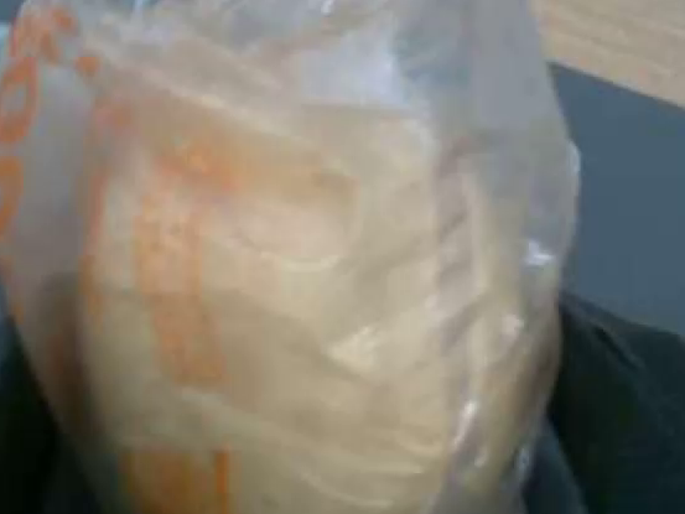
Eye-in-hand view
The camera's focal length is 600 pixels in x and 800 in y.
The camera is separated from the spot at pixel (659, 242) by 16.6 cm.
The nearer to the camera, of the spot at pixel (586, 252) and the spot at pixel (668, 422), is the spot at pixel (668, 422).
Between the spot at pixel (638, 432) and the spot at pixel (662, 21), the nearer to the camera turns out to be the spot at pixel (638, 432).
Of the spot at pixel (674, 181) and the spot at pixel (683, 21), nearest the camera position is the spot at pixel (674, 181).
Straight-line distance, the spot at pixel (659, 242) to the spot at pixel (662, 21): 10.2 cm.
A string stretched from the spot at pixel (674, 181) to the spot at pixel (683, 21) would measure 8.4 cm.
